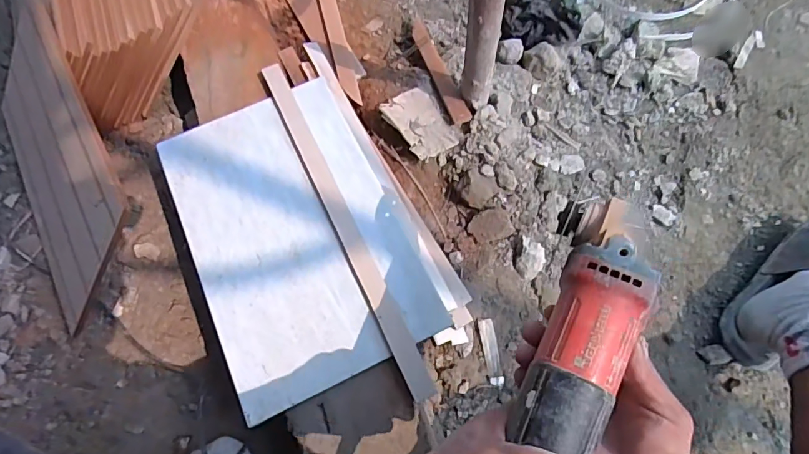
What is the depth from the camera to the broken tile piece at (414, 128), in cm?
71.0
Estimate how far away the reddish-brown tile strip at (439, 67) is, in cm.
76.7
